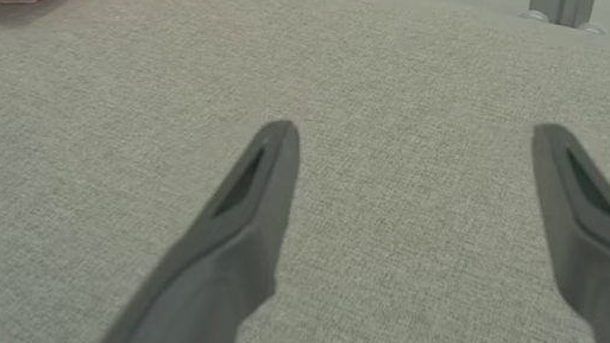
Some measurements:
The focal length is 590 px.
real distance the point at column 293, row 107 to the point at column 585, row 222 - 24.3 cm.
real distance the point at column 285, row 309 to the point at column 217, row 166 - 8.7 cm.
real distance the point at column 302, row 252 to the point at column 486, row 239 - 7.4 cm.
